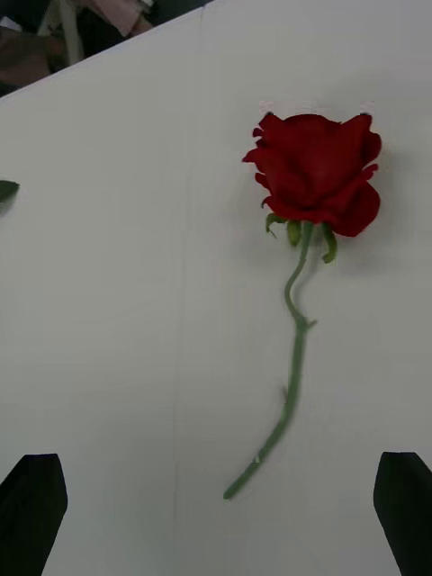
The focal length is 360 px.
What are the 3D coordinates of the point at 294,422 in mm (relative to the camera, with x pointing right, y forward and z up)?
(63, 268, -101)

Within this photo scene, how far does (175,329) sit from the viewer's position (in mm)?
330

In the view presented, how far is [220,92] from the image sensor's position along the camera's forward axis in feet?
1.01

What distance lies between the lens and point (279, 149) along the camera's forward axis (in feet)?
0.69

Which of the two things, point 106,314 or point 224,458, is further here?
point 106,314

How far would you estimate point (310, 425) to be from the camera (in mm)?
262

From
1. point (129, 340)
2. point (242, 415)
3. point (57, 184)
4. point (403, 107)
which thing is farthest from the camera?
point (57, 184)

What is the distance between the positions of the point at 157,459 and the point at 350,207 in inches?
11.07

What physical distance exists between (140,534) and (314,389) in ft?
0.79

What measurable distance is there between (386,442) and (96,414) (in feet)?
0.94

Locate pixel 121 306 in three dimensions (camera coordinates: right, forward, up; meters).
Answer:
(-0.094, 0.368, -0.018)

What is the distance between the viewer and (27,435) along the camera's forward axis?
45.4cm

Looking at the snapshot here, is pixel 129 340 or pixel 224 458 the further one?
pixel 129 340

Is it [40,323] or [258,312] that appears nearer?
[258,312]

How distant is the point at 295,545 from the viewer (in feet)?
0.87

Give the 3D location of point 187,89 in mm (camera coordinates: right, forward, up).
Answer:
(-22, 327, 186)

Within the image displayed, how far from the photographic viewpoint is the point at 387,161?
238mm

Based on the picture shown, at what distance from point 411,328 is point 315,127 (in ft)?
0.46

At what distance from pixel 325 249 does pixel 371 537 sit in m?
0.20

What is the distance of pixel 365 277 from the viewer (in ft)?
0.80

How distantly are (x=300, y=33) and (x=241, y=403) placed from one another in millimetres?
297

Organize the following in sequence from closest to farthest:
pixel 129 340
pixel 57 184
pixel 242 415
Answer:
pixel 242 415, pixel 129 340, pixel 57 184

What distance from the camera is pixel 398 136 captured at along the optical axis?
0.769 feet
